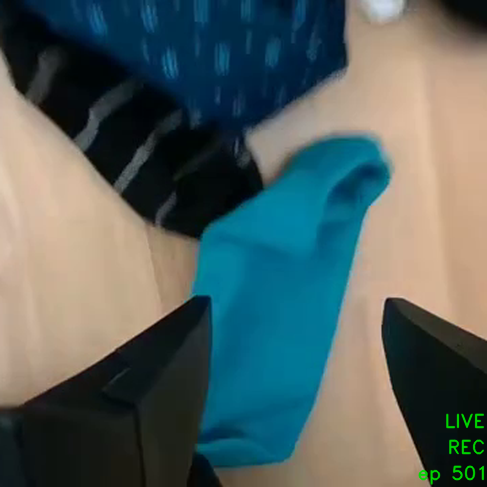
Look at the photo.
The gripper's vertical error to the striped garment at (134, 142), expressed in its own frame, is 3.2cm up.
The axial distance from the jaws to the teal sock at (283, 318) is 7.3cm.
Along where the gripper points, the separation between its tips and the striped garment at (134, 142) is 8.3cm.
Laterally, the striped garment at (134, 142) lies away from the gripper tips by 6.3cm to the left.
